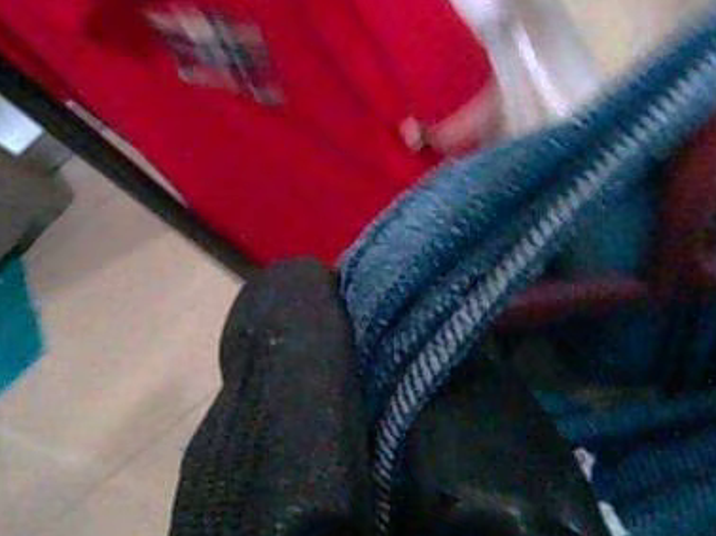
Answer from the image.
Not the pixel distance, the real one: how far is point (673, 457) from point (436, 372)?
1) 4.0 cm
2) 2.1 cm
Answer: 1
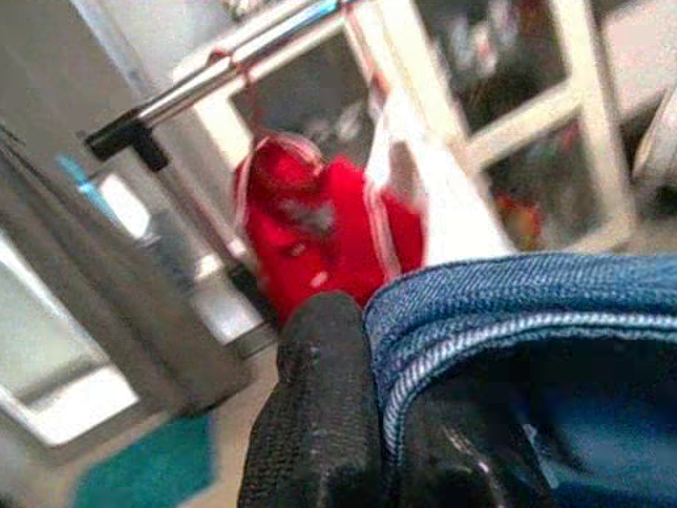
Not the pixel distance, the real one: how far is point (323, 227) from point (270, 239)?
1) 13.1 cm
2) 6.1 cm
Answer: 2
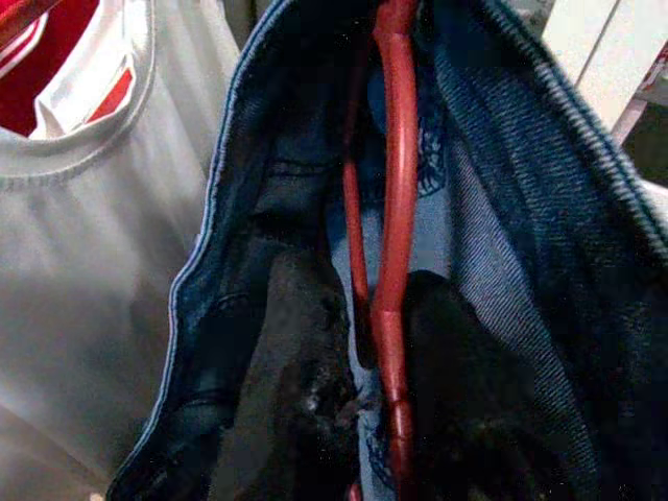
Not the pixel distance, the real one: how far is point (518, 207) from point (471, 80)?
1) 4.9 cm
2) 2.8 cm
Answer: 2
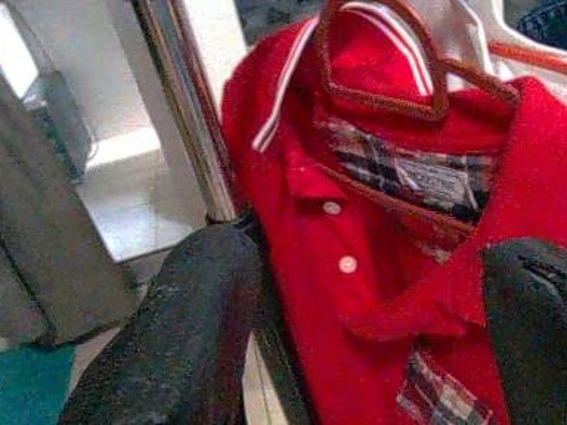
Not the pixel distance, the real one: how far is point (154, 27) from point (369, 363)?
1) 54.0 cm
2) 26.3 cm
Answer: 2
